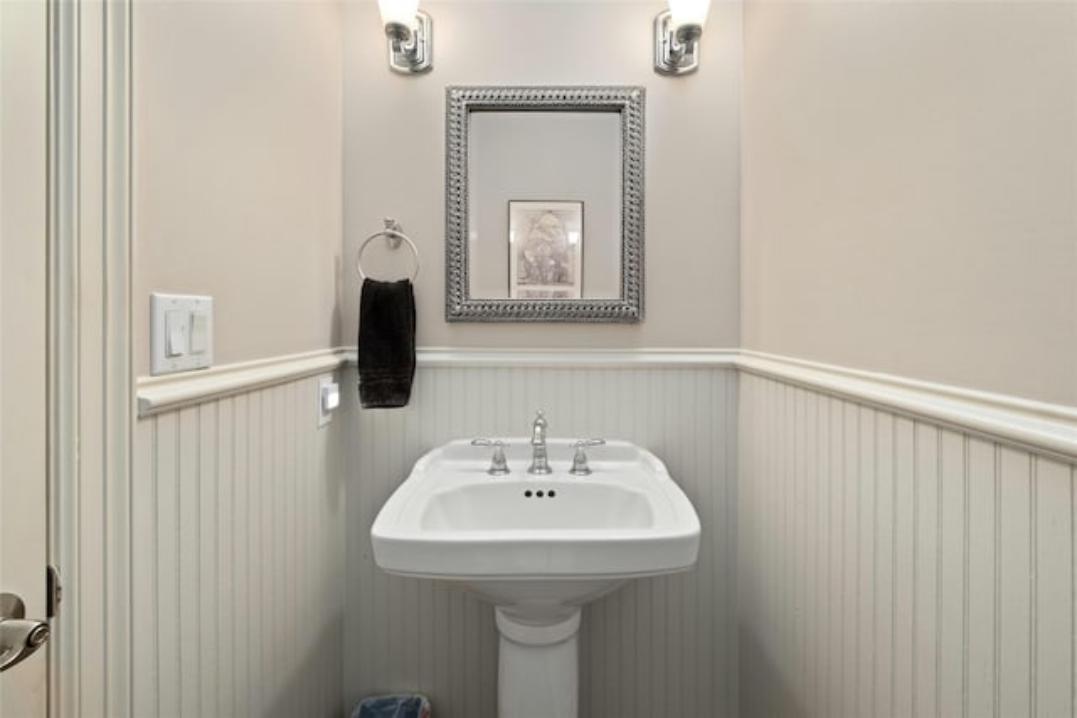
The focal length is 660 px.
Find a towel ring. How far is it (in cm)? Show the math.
Position in the image: (392, 242)
Endpoints: (355, 256), (409, 239)
Size in pixels = √((409 − 355)² + (256 − 239)²) = 57 px
True size ≈ 14.2 cm
Distance from the camera = focal length × true size / size in pixels = 660 × 14.2 / 57 = 164.4 cm
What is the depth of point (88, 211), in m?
0.88
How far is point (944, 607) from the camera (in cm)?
99.5
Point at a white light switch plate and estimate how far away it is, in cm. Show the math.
Position in the image: (180, 332)
Endpoints: (174, 372), (184, 295)
Size in pixels = √((184 − 174)² + (372 − 295)²) = 78 px
True size ≈ 12.3 cm
Distance from the camera = focal length × true size / size in pixels = 660 × 12.3 / 78 = 104.1 cm
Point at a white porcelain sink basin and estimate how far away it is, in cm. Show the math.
Position in the image: (535, 517)
Endpoints: (374, 523), (697, 517)
Size in pixels = √((697 − 374)² + (523 − 517)²) = 323 px
True size ≈ 71.9 cm
Distance from the camera = focal length × true size / size in pixels = 660 × 71.9 / 323 = 146.9 cm
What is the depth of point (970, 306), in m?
0.95
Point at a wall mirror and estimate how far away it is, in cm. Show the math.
Position in the image: (544, 204)
Endpoints: (544, 88), (544, 320)
Size in pixels = 320 − 88 = 232 px
True size ≈ 59.6 cm
Distance from the camera = focal length × true size / size in pixels = 660 × 59.6 / 232 = 169.6 cm
